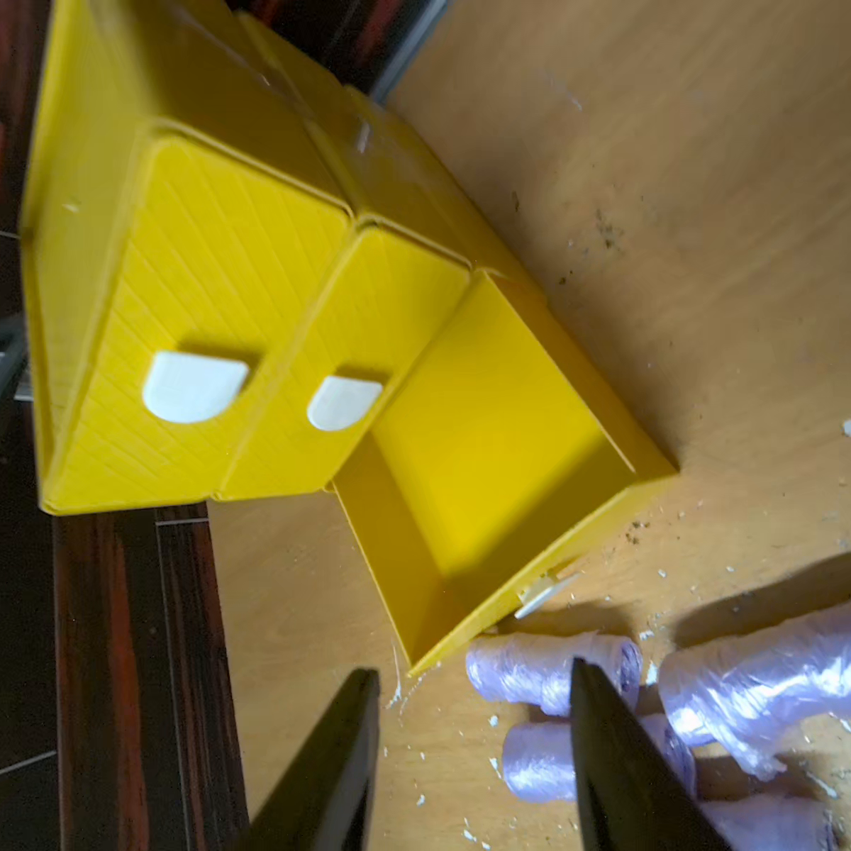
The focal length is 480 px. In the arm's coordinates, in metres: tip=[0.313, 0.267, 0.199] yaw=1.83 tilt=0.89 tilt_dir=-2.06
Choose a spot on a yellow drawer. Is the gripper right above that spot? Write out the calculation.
Yellow drawer: pixel (507, 462)
Going straight down, the gripper lands at: (724, 562)
Error right in the picture: about -0.127 m
Error up in the picture: about 0.046 m
Picture right, in the arm's axes = (cos(yaw), sin(yaw)) = (cos(1.83), sin(1.83)) = (-0.256, 0.967)
Picture up, in the arm's axes = (-sin(yaw), cos(yaw)) = (-0.967, -0.256)
Move = error right * picture right + error up * picture up = -0.127 * (-0.256, 0.967) + 0.046 * (-0.967, -0.256) = (-0.012, -0.135) m
New position = tip + move = (0.313, 0.267) + (-0.012, -0.135) = (0.301, 0.132) m
Distance to move = sqrt((-0.012)^2 + (-0.135)^2) = 0.136 m
Lined up (within 0.02 m)? 0.136 >= 0.02, so no
